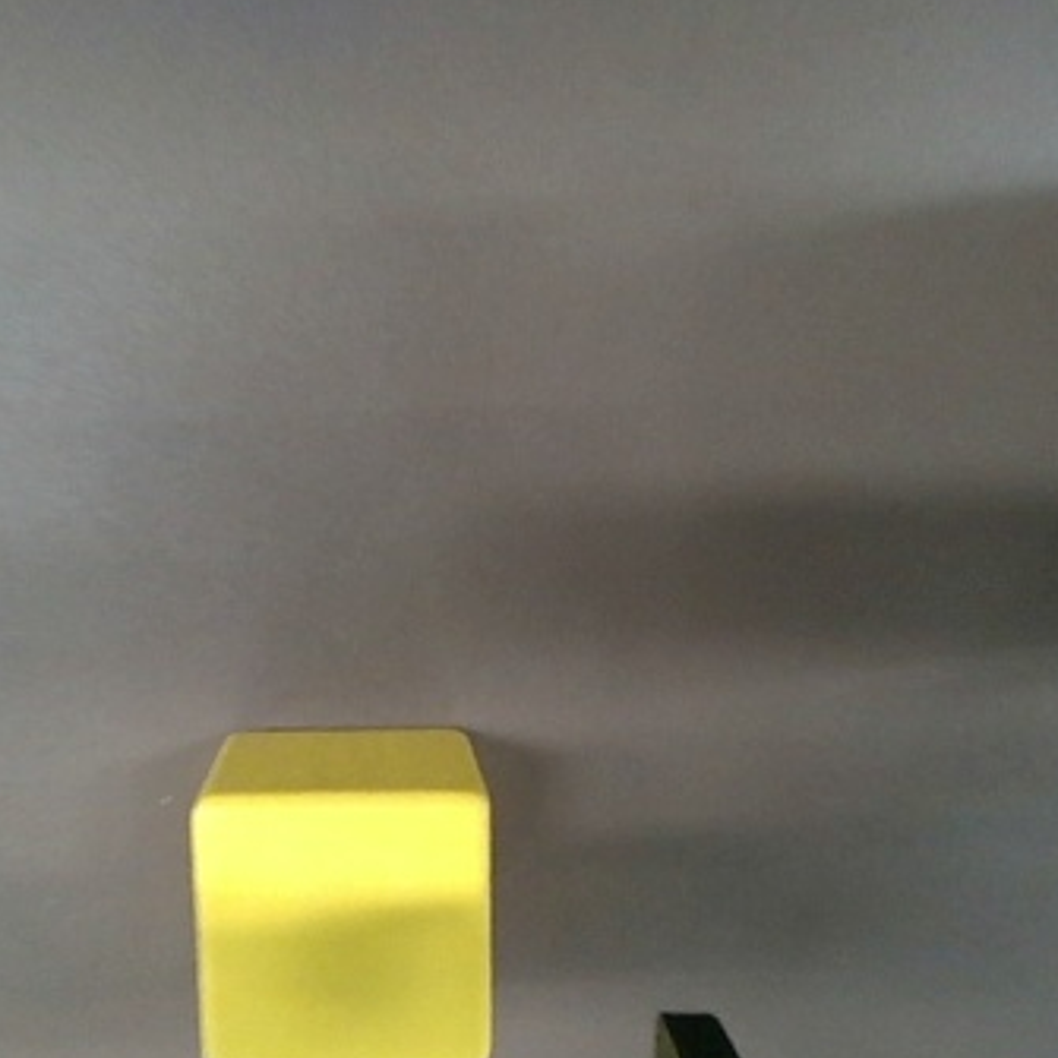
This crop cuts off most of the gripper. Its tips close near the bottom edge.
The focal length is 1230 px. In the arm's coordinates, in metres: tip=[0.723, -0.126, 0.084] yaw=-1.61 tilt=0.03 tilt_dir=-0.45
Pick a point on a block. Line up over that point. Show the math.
Block: at (339, 901)
Spot straight below the gripper: (317, 936)
Gap right in the image ≈ 0.004 m
Gap up in the image ≈ 0.005 m
Image right, in the arm's axes = (cos(yaw), sin(yaw)) = (cos(-1.61), sin(-1.61)) = (-0.039, -0.999)
Image up, in the arm's axes = (-sin(yaw), cos(yaw)) = (0.999, -0.039)
Move = gap right × image right + gap up × image up = 0.004 × (-0.039, -0.999) + 0.005 × (0.999, -0.039) = (0.005, -0.004) m
Target = tip + move = (0.723, -0.126) + (0.005, -0.004) = (0.728, -0.130) m
Length of the move = √(0.005² + (-0.004)²) = 0.006 m
Lined up before the move (within 0.02 m)? 0.006 < 0.02, so yes
